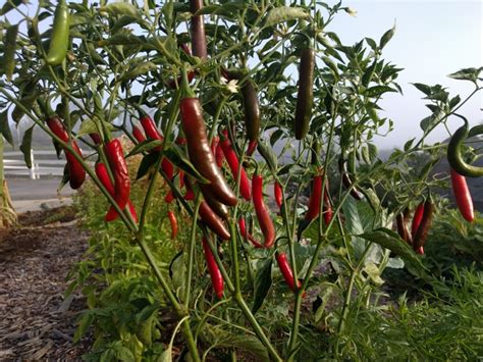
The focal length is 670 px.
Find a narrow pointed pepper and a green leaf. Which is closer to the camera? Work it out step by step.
Narrow pointed pepper: pixel (263, 212), depth ≈ 106.6 cm
Green leaf: pixel (396, 249), depth ≈ 91.8 cm
Depths: 91.8 < 106.6
Closer to the camera: green leaf
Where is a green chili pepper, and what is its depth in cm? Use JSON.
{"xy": [305, 93], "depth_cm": 87.6}
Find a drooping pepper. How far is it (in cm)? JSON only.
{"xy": [203, 151], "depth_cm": 77.2}
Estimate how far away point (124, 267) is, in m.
1.421
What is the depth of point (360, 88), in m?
1.012
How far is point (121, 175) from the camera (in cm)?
93.4
